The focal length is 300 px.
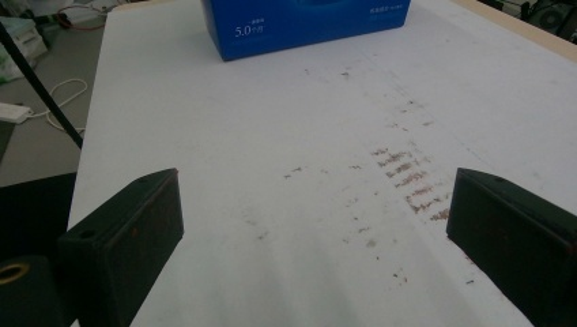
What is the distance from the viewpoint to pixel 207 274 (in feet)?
0.704

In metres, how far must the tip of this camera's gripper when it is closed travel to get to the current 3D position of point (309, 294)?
0.120

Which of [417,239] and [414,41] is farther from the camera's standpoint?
[414,41]

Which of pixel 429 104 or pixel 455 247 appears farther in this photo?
pixel 429 104

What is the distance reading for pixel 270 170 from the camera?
0.910ft

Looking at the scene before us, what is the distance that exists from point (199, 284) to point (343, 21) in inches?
15.26

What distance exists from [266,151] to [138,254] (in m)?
0.230

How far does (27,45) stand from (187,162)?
9.412ft

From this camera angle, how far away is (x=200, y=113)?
34.3 centimetres

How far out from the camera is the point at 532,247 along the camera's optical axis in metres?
0.066

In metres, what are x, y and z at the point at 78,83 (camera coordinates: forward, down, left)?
(2.009, -0.544, 1.436)

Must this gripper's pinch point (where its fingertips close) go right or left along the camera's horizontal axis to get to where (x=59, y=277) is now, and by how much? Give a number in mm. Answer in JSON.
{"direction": "left", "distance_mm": 54}

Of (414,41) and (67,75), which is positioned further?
(67,75)

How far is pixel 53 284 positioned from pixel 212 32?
0.418m

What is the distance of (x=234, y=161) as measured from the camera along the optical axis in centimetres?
28.8

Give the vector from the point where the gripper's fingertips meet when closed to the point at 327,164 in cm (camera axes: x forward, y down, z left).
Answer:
(16.6, -0.6, -2.8)

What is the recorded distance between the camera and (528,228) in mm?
66

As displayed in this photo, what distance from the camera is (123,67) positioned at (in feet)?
1.429

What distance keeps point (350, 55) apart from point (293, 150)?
196mm

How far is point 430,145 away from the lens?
0.287m

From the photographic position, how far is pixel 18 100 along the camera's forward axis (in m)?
1.943

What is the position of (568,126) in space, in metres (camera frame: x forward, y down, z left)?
(0.291, -0.037, -0.277)

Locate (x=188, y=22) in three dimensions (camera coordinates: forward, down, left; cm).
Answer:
(52.9, -25.3, 17.9)

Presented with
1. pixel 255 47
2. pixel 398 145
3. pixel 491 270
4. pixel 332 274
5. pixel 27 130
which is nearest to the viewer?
pixel 491 270

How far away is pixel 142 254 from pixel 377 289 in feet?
0.568

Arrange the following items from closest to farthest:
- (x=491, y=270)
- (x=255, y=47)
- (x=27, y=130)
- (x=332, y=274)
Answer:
(x=491, y=270)
(x=332, y=274)
(x=255, y=47)
(x=27, y=130)

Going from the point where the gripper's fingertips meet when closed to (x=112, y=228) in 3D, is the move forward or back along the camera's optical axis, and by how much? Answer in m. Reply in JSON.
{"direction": "back", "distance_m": 0.051}
